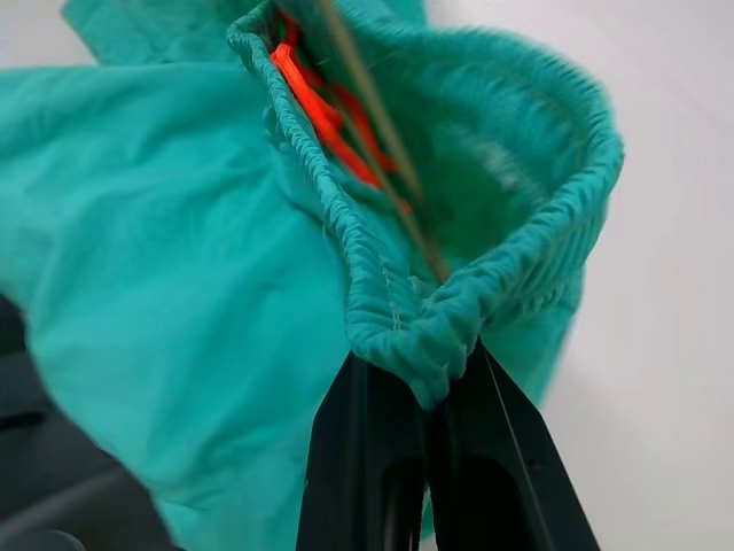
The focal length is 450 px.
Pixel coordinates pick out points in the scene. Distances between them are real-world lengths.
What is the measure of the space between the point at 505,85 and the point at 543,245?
4.5cm

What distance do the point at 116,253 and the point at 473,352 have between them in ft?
0.431

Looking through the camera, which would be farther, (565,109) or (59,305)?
(59,305)

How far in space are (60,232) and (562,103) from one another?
6.18 inches

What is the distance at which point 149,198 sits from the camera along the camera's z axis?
0.517ft

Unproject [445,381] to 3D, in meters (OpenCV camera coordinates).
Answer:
(0.012, 0.015, 0.064)

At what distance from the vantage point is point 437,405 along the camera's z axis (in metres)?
0.065

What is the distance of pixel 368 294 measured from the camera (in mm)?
72

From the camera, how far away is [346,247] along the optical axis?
7.8 cm

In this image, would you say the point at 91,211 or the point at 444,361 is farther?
the point at 91,211

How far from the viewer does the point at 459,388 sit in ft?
0.214

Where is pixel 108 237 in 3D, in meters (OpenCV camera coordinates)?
(-0.087, -0.014, 0.154)

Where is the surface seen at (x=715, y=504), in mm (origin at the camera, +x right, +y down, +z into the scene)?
(171, 110, 219)

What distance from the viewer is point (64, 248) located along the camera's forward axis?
5.95 inches

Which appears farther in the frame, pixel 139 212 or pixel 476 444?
pixel 139 212

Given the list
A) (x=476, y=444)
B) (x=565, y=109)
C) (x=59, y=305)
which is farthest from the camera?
(x=59, y=305)

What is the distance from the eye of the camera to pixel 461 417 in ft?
0.203

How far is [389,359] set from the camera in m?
0.062

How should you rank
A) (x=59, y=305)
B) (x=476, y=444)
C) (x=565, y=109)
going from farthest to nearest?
(x=59, y=305)
(x=565, y=109)
(x=476, y=444)

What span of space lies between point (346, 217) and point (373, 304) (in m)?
0.019

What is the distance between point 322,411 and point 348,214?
0.118 ft

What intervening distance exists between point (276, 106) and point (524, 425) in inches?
4.00

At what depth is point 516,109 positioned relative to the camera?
0.315 ft
